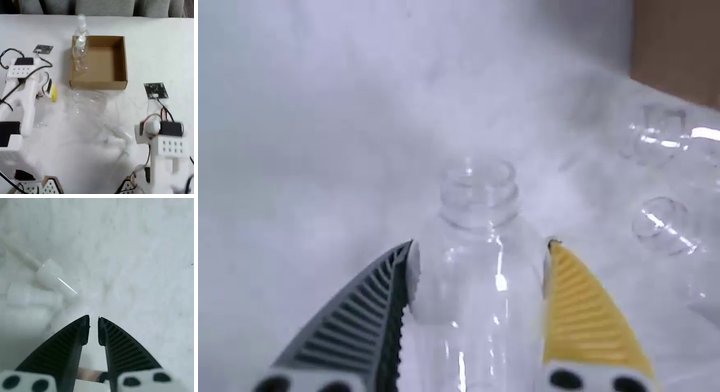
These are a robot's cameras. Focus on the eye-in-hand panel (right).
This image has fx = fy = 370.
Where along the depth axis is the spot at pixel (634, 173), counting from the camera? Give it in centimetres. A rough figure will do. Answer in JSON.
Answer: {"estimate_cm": 15}
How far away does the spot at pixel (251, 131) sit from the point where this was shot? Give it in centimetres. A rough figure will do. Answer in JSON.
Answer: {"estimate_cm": 14}
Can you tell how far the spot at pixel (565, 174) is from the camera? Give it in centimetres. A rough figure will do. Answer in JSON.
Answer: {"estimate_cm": 15}
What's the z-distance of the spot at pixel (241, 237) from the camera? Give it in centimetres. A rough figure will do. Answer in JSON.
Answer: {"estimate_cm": 16}
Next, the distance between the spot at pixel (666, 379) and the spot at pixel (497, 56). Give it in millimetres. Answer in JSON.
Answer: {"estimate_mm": 189}
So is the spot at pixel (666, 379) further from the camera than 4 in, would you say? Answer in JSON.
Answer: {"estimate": true}
